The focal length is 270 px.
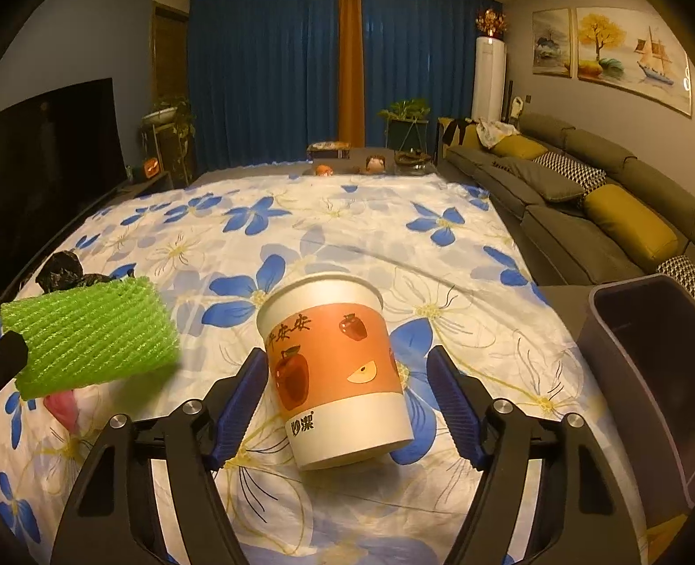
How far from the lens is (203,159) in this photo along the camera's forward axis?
2.703 m

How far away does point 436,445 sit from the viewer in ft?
0.409

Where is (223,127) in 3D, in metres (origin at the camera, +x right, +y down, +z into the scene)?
(-1.400, -1.754, 2.517)

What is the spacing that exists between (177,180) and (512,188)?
8.039ft

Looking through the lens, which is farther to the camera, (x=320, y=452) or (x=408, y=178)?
(x=408, y=178)

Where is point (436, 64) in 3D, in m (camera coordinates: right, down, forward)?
(0.980, -2.376, 2.172)

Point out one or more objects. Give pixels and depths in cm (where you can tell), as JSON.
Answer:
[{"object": "grey sofa", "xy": [565, 242], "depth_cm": 90.4}, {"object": "paper cup", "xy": [338, 372], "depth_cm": 10.1}, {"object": "flowered tablecloth", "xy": [347, 225], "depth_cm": 30.9}, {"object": "dark bin", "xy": [645, 372]}]

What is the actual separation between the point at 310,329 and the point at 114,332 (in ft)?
0.374

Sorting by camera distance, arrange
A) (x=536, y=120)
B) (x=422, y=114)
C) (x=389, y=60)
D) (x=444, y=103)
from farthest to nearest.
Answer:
(x=444, y=103)
(x=389, y=60)
(x=536, y=120)
(x=422, y=114)

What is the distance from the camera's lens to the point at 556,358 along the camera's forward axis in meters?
0.161

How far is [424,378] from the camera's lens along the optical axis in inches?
6.28

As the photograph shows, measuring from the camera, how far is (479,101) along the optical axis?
7.468 feet

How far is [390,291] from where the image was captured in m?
0.223

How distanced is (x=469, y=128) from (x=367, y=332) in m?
2.668

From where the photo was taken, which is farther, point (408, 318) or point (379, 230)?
point (379, 230)

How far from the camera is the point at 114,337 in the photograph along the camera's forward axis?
10.8cm

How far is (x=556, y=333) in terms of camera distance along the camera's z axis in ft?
0.586

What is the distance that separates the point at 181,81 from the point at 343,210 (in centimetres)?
323.1
